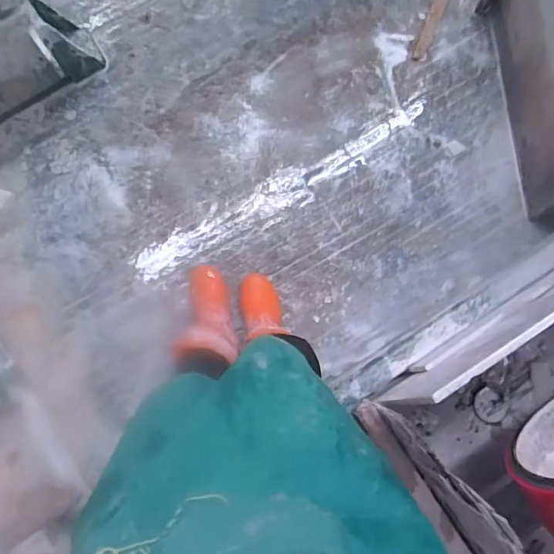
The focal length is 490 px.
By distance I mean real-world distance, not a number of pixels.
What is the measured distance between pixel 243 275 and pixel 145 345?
0.270m

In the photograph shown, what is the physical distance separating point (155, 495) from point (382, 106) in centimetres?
102.6

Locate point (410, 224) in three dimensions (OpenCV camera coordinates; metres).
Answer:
(0.314, -0.124, 1.155)

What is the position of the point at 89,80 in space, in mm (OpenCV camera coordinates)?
(-450, -472, 1182)

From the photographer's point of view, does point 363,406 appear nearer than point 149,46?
Yes

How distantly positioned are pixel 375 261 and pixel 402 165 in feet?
0.785

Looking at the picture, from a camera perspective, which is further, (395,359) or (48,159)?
(48,159)

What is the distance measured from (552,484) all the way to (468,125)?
0.930 metres

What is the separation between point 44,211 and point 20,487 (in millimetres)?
820

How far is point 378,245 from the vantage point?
3.763 feet

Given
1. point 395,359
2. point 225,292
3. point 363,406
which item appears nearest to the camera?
point 363,406

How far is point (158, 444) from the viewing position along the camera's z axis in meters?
0.538

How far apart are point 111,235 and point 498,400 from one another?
0.964m

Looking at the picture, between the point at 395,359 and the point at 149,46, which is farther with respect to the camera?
the point at 149,46

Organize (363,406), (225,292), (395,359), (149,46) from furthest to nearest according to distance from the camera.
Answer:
(149,46) → (225,292) → (395,359) → (363,406)

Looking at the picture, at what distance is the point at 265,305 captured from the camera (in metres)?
1.092

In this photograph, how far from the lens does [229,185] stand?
1164 mm

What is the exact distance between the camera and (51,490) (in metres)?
0.490

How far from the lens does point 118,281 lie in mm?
1138

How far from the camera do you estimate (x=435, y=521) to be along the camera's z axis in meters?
0.729

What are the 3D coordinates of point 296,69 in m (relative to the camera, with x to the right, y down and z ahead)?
(0.047, -0.498, 1.188)

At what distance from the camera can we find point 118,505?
0.473 metres

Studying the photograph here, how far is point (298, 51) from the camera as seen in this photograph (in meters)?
1.192
